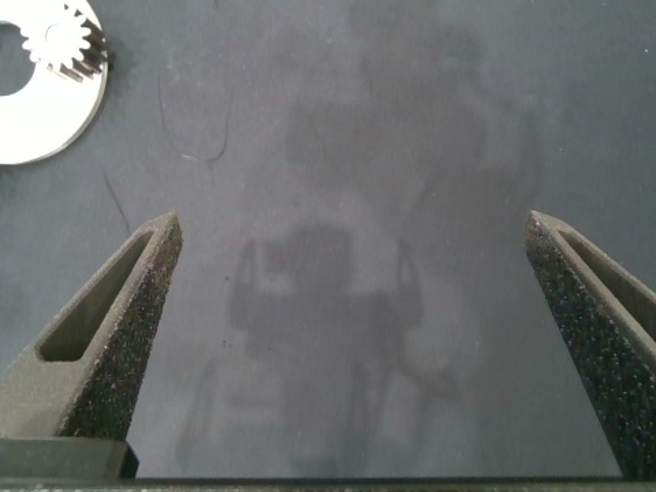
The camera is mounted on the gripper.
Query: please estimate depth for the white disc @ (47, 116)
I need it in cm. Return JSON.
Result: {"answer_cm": 29}
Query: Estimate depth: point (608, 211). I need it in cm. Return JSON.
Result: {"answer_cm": 31}
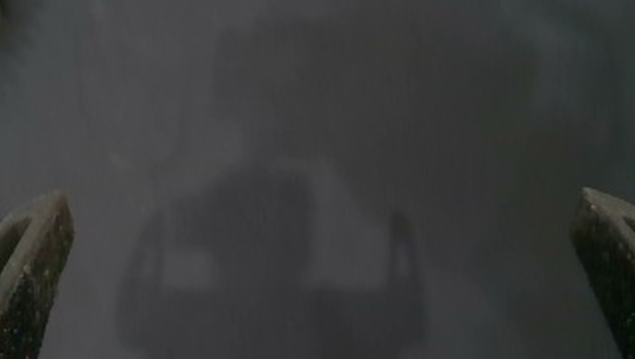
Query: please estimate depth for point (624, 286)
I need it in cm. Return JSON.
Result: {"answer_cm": 11}
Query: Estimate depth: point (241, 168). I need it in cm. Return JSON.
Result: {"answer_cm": 28}
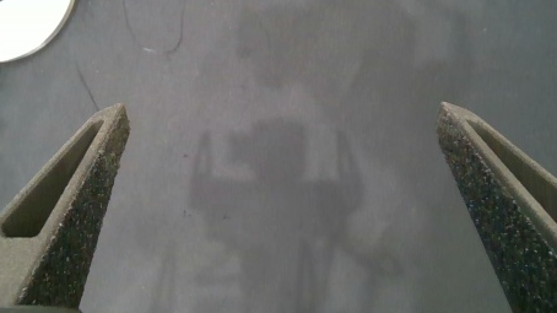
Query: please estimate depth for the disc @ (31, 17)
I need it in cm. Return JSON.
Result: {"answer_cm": 29}
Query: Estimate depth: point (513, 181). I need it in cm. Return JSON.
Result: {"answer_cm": 9}
